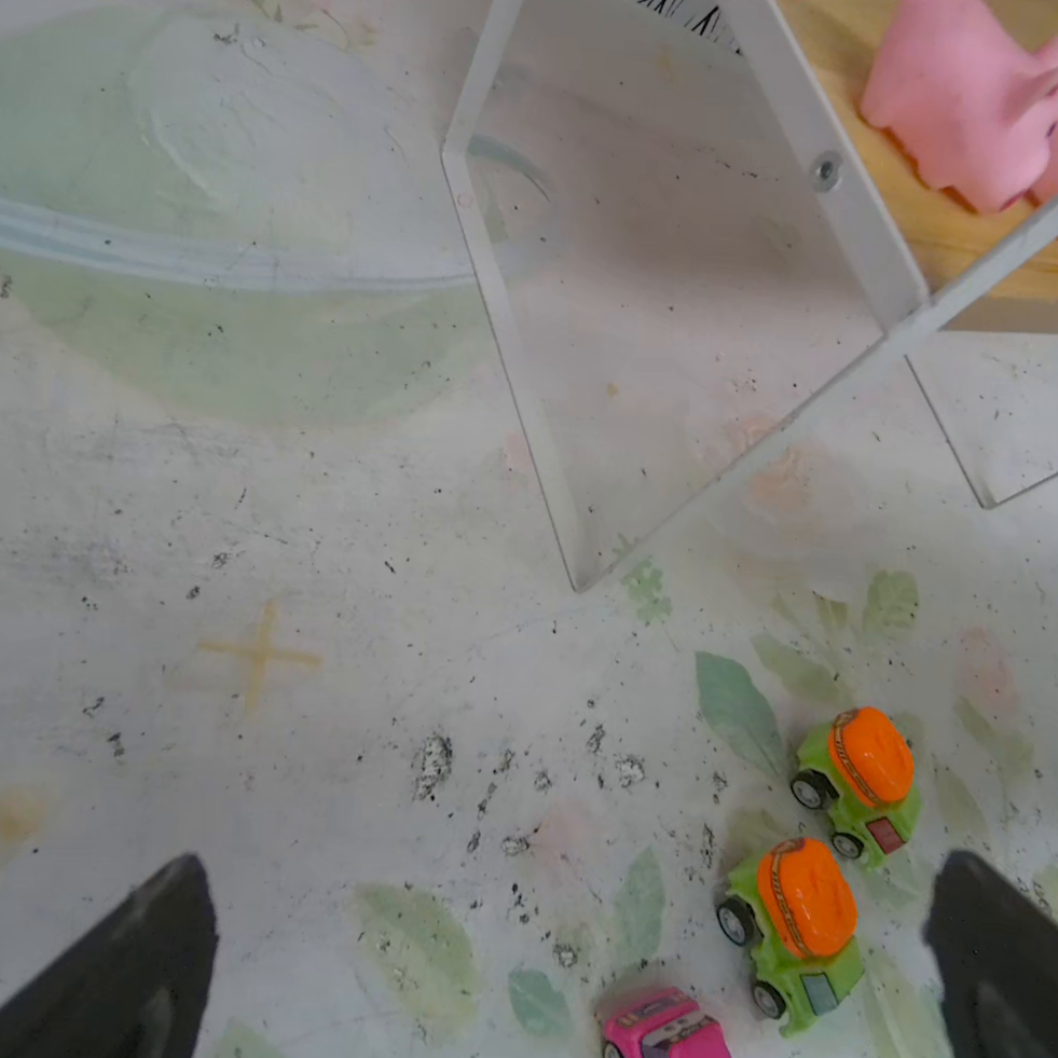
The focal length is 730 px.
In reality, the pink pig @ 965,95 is 4 centimetres wide.
